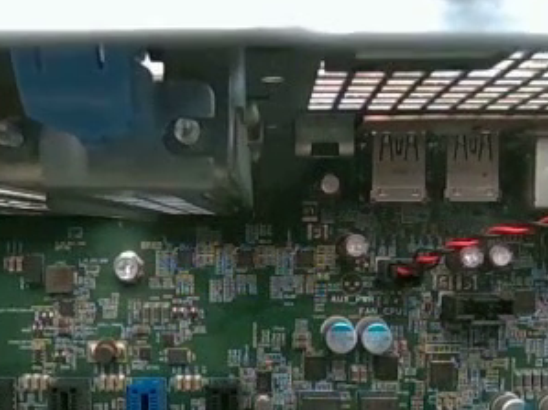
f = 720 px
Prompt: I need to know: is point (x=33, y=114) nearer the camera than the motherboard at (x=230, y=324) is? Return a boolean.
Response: True

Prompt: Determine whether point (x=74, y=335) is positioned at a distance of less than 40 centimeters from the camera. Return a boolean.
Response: True

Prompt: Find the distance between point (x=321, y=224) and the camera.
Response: 19.1 centimeters

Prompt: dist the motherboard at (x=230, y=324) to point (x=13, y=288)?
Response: 5.9 centimeters

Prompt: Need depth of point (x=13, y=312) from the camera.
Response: 19.0 centimeters

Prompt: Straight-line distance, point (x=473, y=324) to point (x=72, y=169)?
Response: 13.5 centimeters

